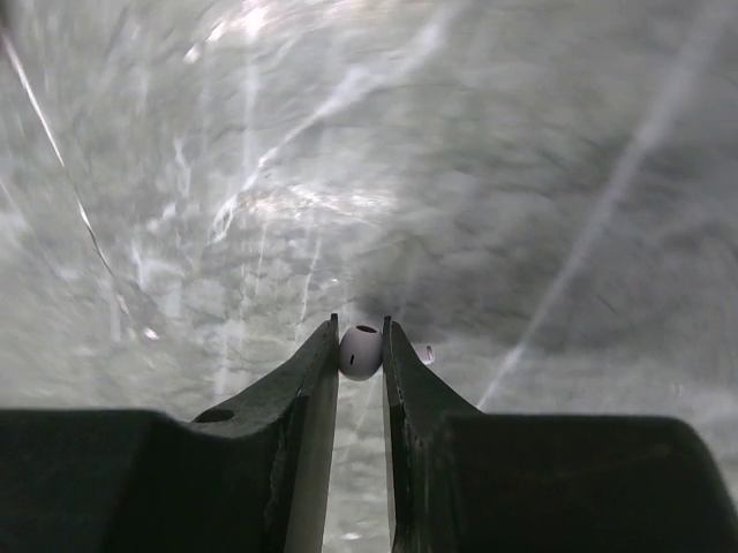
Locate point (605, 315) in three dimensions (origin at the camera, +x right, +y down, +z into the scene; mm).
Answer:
(69, 12, 136)

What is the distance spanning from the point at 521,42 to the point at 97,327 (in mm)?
207

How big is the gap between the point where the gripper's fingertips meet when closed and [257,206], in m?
0.054

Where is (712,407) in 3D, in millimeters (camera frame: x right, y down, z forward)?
(105, 42, 141)

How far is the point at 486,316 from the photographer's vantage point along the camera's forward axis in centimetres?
14.7

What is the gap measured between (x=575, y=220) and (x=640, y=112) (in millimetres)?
31

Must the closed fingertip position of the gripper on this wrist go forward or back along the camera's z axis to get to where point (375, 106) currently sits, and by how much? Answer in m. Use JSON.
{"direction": "back", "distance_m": 0.024}

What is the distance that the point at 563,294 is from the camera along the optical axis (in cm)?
13.6

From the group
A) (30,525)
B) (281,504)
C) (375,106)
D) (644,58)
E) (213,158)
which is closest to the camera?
(30,525)

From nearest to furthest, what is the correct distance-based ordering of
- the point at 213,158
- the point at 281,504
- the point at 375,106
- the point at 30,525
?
the point at 30,525
the point at 281,504
the point at 375,106
the point at 213,158

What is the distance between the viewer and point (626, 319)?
135 millimetres

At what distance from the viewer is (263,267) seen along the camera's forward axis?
0.535ft

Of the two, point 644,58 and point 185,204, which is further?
point 185,204

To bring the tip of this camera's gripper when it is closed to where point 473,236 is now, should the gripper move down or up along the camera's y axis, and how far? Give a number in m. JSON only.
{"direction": "up", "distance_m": 0.030}

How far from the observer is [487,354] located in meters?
0.154

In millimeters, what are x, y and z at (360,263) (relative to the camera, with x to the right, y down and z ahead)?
(-6, -4, 151)

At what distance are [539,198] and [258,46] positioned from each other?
0.089 m

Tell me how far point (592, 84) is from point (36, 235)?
0.213 metres

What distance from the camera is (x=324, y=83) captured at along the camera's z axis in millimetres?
125

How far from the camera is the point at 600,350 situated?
142 mm

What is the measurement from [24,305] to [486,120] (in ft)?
0.742

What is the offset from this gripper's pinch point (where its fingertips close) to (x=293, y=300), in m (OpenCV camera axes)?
(-0.025, -0.009, 0.017)

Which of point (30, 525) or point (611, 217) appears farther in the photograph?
point (611, 217)

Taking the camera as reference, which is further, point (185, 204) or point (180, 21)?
point (185, 204)

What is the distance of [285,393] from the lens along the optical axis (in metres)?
0.085

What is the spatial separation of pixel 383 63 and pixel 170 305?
0.130 m

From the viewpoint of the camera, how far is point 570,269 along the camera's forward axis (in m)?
0.132
